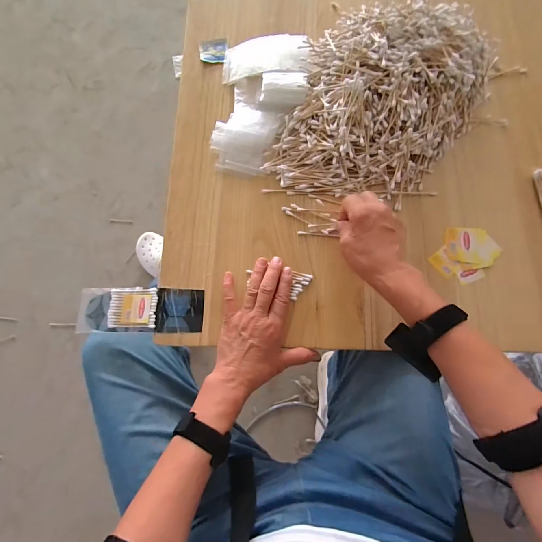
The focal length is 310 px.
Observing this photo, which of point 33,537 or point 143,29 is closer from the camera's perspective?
point 33,537

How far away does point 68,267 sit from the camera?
0.950 m

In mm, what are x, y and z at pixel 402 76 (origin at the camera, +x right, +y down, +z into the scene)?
(190, -282, 451)

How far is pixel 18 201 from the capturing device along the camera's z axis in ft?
3.463

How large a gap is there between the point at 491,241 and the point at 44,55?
1585mm

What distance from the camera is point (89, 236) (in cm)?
99.1

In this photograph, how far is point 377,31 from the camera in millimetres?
476

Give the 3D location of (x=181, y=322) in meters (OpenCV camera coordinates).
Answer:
(-0.126, 0.072, 0.435)

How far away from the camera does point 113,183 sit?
107.3 cm

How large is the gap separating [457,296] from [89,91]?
134.2cm

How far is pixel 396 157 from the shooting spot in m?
0.459

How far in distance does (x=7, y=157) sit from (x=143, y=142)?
46.9 cm

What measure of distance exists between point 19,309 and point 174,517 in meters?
1.030

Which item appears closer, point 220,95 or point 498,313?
point 498,313

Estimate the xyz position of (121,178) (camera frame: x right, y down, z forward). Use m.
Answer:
(-0.519, -0.320, 1.078)

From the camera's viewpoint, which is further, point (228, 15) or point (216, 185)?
point (228, 15)

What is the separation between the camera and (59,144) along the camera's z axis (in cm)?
110.8

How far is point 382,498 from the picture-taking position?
358 millimetres

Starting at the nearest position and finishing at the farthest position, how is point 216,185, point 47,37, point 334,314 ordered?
point 334,314 < point 216,185 < point 47,37

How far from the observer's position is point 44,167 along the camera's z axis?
1094mm

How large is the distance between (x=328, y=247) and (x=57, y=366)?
2.969 ft

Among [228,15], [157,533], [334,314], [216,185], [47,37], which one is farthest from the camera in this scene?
[47,37]

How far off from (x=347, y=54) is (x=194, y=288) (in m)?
0.412
